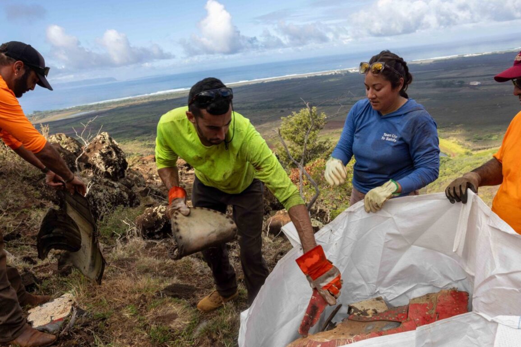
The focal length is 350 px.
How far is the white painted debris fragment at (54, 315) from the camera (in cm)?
208.2
